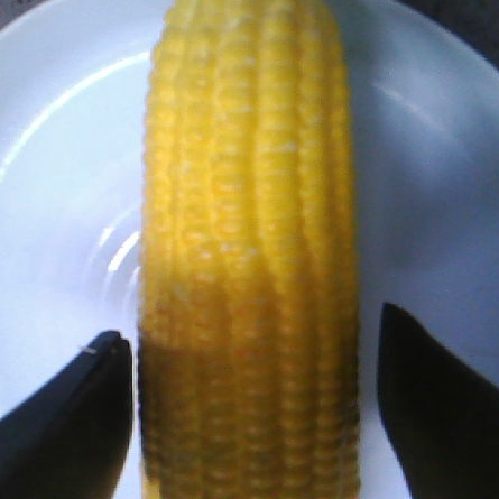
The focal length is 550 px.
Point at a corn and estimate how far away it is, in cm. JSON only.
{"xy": [249, 299], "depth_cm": 9.9}
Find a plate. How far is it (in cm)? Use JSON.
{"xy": [18, 185], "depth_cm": 15.6}
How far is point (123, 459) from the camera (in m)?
0.110
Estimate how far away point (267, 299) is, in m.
0.099
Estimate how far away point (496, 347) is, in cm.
13.8
